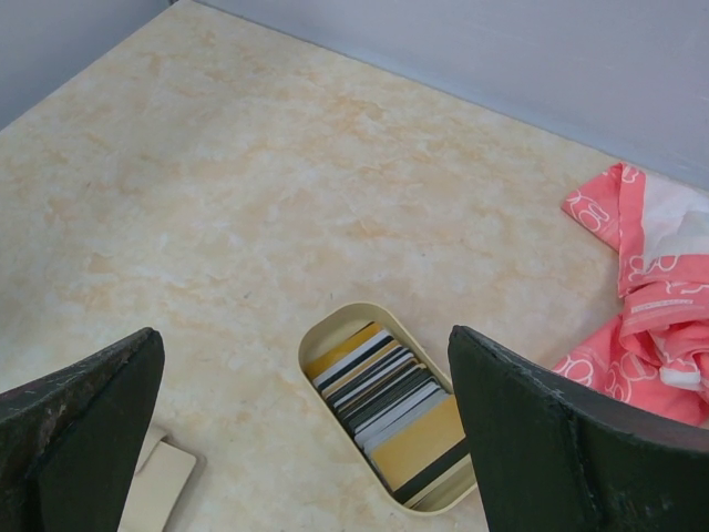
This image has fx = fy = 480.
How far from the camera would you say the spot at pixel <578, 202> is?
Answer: The spot at pixel <578, 202> sits about 53.9 cm away.
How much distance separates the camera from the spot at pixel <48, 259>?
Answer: Depth: 54.7 cm.
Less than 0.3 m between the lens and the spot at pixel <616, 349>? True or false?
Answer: False.
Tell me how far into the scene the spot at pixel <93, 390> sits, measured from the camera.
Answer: Roughly 9.5 cm from the viewpoint.
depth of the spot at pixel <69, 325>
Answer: Roughly 50.0 cm.
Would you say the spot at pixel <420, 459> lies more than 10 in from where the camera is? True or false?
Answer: True.
